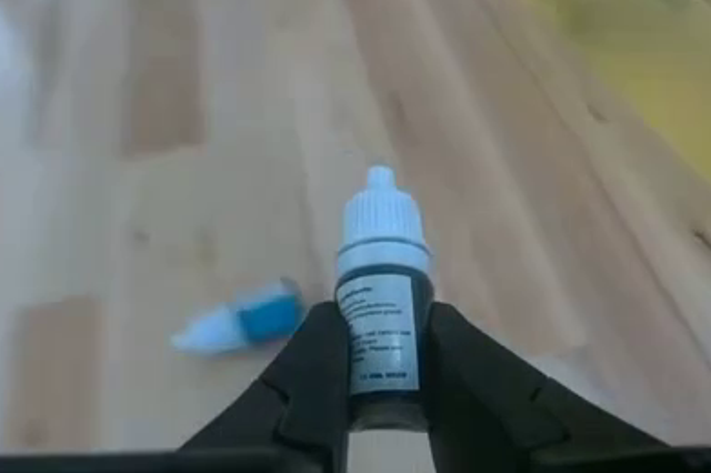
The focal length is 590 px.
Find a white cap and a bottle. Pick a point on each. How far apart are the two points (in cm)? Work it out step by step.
White cap: at (382, 213), depth ≈ 11.3 cm
Bottle: at (382, 259), depth ≈ 10.6 cm
Offset across the image ≈ 0.8 cm
Depth offset = 11.3 - 10.6 = 0.7 cm
Total distance = √(offset across the image² + depth offset²) = √(0.8² + 0.7²) = 1.1 cm
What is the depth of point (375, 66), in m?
0.314
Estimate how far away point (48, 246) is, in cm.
27.3
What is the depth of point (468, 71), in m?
0.300
